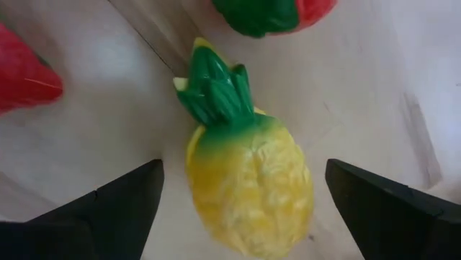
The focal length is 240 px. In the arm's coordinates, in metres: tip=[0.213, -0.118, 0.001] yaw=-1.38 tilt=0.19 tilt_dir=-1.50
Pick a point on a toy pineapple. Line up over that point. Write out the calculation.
Toy pineapple: at (248, 183)
Spot straight below the gripper: (252, 169)
Error right in the image: about -0.010 m
Error up in the image: about 0.014 m (as if seen from straight overhead; perspective puts the point's pixel below the landing spot)
Image right, in the arm's axes = (cos(yaw), sin(yaw)) = (cos(-1.38), sin(-1.38)) = (0.190, -0.982)
Image up, in the arm's axes = (-sin(yaw), cos(yaw)) = (0.982, 0.190)
Move = error right * image right + error up * image up = -0.010 * (0.190, -0.982) + 0.014 * (0.982, 0.190) = (0.012, 0.012) m
Target = tip + move = (0.213, -0.118) + (0.012, 0.012) = (0.225, -0.106) m
Distance to move = sqrt(0.012^2 + 0.012^2) = 0.017 m
Already lined up (within 0.02 m)? 0.017 < 0.02, so yes
